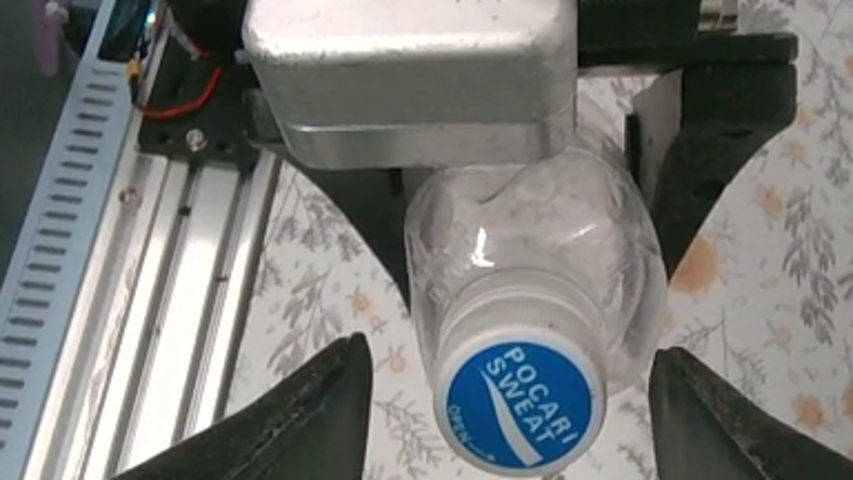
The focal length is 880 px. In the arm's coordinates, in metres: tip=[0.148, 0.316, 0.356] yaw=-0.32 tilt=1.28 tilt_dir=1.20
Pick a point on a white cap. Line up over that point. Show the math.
White cap: pixel (518, 372)
Where the gripper would land: (509, 364)
Offset right in the picture ≈ 0.002 m
Offset up in the picture ≈ -0.002 m
Picture right, in the arm's axes = (cos(yaw), sin(yaw)) = (cos(-0.32), sin(-0.32)) = (0.949, -0.315)
Picture up, in the arm's axes = (-sin(yaw), cos(yaw)) = (0.315, 0.949)
Move = offset right * picture right + offset up * picture up = 0.002 * (0.949, -0.315) + (-0.002) * (0.315, 0.949) = (0.001, -0.003) m
Goal = tip + move = (0.148, 0.316) + (0.001, -0.003) = (0.149, 0.313) m
Distance to move = sqrt(0.001^2 + (-0.003)^2) = 0.003 m
Lined up already (within 0.02 m)? 0.003 < 0.02, so yes
